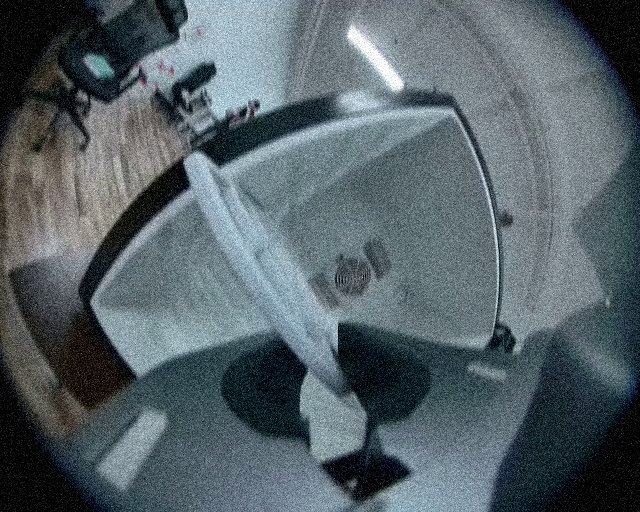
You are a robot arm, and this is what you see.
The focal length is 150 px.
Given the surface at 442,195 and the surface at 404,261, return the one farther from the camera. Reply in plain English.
The surface at 404,261 sits farther back.
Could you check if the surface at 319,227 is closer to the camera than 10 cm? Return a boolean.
False
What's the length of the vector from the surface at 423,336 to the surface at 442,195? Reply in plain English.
Around 26.9 cm, point to point.
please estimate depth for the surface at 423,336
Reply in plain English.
25.2 cm.
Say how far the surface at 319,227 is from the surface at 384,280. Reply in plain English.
It comes to 18.4 cm.
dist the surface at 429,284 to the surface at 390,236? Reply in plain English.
Looks like 12.9 cm.
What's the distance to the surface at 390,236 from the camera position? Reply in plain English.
Close to 30.1 cm.
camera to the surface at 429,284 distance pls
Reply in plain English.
It's about 26.7 cm away.
